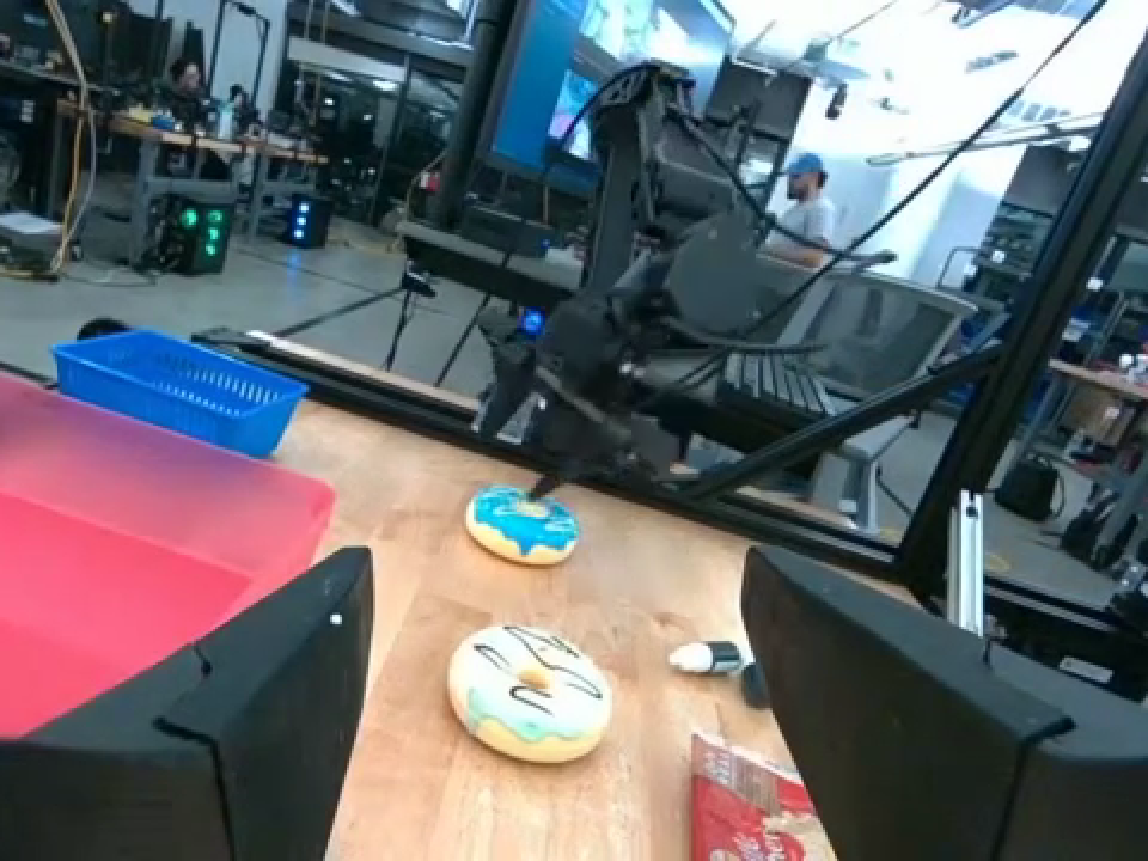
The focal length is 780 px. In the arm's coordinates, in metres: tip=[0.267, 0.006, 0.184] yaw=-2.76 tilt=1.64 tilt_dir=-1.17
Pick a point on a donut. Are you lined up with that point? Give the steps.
Donut: at (529, 692)
Spot straight below the gripper: below the image
Offset right in the image ≈ 0.054 m
Offset up in the image ≈ 0.221 m
Image right, in the arm's axes = (cos(yaw), sin(yaw)) = (cos(-2.76), sin(-2.76)) = (-0.928, -0.372)
Image up, in the arm's axes = (-sin(yaw), cos(yaw)) = (0.372, -0.928)
Move = offset right * image right + offset up * image up = 0.054 * (-0.928, -0.372) + 0.221 * (0.372, -0.928) = (0.032, -0.225) m
Goal = tip + move = (0.267, 0.006) + (0.032, -0.225) = (0.299, -0.219) m
Length of the move = sqrt(0.032^2 + (-0.225)^2) = 0.227 m
Lined up (within 0.02 m)? 0.227 >= 0.02, so no
